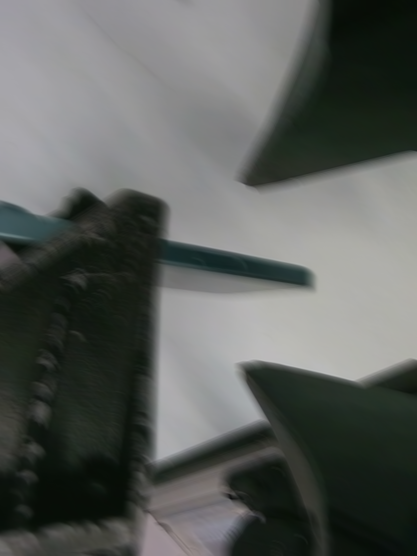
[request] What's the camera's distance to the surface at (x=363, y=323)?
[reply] Approximately 33.5 cm.
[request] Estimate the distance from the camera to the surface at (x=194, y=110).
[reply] Approximately 31.5 cm.
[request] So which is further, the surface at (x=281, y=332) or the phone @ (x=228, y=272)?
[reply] The surface at (x=281, y=332).
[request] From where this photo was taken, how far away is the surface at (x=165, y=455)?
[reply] Approximately 52.6 cm.
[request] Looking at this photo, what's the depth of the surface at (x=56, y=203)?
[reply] Approximately 41.5 cm.
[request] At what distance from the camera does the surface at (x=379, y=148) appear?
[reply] Approximately 10.6 cm.
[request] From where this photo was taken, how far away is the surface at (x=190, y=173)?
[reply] Approximately 33.9 cm.
